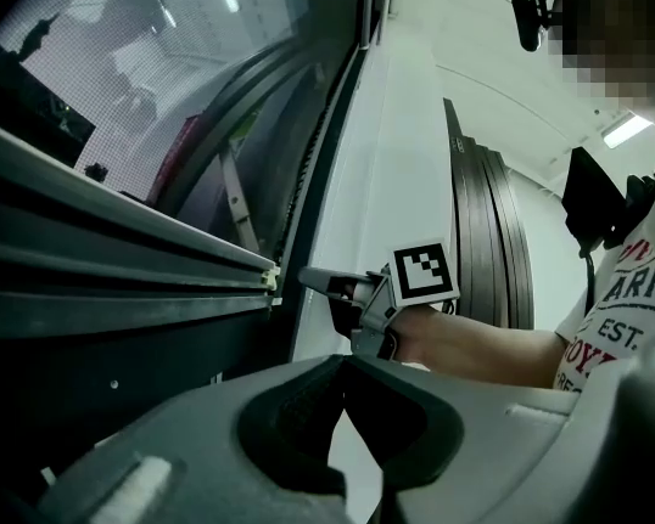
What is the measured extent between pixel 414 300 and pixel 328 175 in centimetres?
25.4

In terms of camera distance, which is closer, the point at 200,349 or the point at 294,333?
the point at 200,349

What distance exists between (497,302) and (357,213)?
51.0 cm

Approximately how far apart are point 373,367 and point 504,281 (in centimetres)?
63.2

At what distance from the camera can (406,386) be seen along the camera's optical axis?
5.8 centimetres

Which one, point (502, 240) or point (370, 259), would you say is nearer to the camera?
point (370, 259)

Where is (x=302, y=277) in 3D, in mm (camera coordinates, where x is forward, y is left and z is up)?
(250, 34, -22)

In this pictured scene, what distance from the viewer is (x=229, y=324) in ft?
0.56

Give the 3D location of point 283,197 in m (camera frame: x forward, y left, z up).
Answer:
(0.261, 0.066, 0.095)

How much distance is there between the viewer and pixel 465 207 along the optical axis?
36.4cm

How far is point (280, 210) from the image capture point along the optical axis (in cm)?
25.8

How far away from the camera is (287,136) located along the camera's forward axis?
0.815 ft

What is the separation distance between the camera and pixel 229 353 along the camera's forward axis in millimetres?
176

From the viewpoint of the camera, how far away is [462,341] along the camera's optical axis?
15.3 cm

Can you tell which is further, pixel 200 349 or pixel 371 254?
pixel 371 254

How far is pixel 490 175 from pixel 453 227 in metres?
0.40

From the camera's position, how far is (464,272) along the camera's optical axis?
1.120ft

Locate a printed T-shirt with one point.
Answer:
(630, 314)
